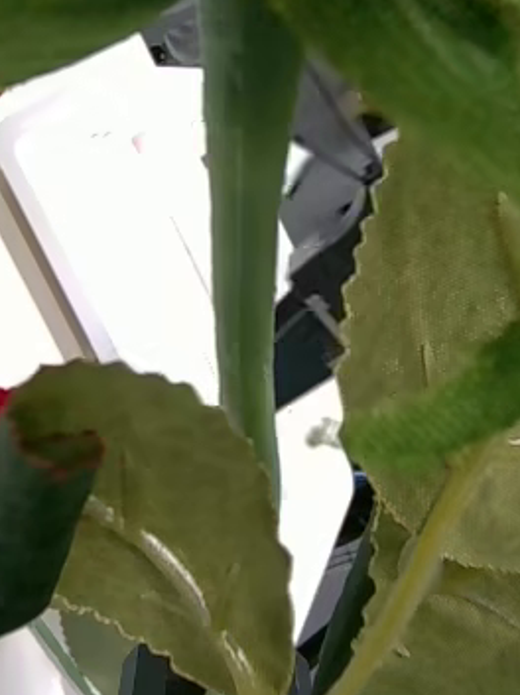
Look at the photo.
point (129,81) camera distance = 0.604 m
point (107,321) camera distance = 0.653 m
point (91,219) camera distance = 0.690 m
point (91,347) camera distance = 0.608 m
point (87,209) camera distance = 0.690 m
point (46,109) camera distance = 0.569 m
